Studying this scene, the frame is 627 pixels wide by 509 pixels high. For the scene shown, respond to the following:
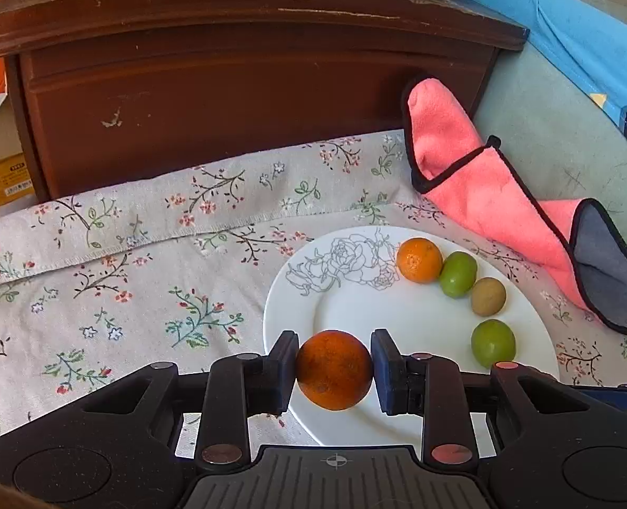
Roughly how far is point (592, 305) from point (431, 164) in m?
0.203

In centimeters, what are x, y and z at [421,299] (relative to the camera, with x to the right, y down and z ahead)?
(7.7, 3.3, 27.3)

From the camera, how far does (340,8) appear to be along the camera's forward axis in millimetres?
237

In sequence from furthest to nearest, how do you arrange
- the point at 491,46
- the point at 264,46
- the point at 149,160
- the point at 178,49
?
the point at 491,46, the point at 149,160, the point at 264,46, the point at 178,49

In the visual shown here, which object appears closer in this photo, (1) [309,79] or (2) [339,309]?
(2) [339,309]

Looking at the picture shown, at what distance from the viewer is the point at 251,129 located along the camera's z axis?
30.0 cm

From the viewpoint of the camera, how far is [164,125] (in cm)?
26.4

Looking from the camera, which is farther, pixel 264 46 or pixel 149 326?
pixel 264 46

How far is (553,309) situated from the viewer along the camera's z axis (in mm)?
298

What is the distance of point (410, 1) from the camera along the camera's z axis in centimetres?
25.2

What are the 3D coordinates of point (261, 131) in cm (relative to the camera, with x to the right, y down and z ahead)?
(-4.3, -9.9, 30.7)

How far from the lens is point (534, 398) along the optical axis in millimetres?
77

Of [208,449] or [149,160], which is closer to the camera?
[208,449]

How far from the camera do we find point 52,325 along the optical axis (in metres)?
0.211

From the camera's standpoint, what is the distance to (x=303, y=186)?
317 millimetres

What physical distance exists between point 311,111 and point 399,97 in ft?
0.304

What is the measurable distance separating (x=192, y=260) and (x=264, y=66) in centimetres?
14.9

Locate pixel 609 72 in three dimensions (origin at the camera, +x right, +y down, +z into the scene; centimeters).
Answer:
(27.4, -17.0, 26.0)

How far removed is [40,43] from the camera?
165mm

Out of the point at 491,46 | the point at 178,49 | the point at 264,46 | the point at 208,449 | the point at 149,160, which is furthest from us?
the point at 491,46

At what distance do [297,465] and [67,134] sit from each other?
0.271m

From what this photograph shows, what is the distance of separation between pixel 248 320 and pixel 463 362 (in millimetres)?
141

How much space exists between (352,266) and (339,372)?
14.7 cm
